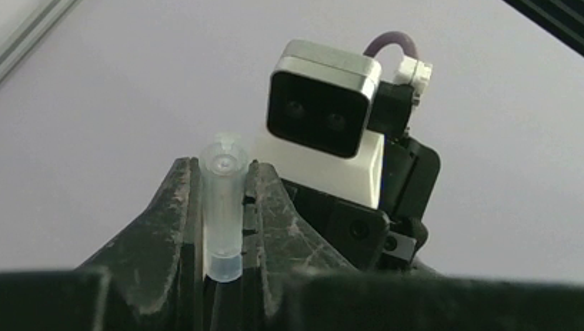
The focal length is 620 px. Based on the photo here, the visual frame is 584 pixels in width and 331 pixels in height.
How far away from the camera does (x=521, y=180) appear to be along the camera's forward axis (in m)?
0.84

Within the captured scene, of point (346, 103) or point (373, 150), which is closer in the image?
point (346, 103)

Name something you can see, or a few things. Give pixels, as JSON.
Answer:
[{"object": "clear pen cap", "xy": [222, 213]}]

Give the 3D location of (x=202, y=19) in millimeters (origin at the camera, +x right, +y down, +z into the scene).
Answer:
(-130, -210, 865)

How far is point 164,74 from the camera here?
0.85 meters

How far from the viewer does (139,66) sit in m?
0.86

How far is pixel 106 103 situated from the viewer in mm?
849

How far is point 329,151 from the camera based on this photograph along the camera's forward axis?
269 millimetres

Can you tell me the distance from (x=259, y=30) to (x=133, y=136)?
9.11 inches

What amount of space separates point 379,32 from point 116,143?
0.40 meters

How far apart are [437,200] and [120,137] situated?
436 millimetres

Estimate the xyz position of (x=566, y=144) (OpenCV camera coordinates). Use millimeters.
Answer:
(358, -30, 851)

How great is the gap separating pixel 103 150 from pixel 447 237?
18.70 inches

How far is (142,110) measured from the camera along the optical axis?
84.9cm

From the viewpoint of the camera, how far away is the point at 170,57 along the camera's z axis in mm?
858

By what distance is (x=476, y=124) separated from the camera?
2.795 feet

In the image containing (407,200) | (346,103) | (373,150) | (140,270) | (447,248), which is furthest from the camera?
(447,248)

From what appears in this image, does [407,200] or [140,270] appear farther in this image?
[407,200]
